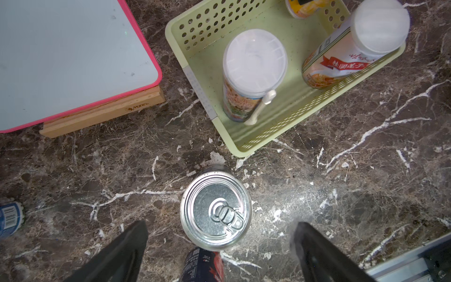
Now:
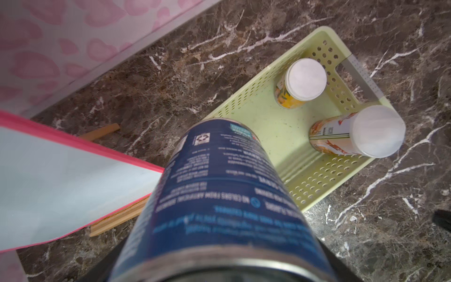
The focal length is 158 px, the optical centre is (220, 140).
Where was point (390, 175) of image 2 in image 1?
[386, 124]
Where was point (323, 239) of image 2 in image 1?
[311, 183]
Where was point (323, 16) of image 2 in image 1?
out of view
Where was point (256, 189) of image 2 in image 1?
moved
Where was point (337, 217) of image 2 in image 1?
[329, 161]
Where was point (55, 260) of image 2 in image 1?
out of view
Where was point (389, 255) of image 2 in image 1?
[376, 207]
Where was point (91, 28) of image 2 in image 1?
out of view
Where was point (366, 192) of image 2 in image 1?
[361, 138]
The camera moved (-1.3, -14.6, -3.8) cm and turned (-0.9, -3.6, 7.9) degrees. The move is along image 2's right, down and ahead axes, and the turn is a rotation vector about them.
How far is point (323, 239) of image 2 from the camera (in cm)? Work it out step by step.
In image 1: (311, 183)
Lens distortion: small, but non-square pixels can throw off triangulation
Depth ≈ 32.6 cm
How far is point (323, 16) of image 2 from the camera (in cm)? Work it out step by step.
In image 1: out of view, so can't triangulate
Depth ≈ 34.1 cm
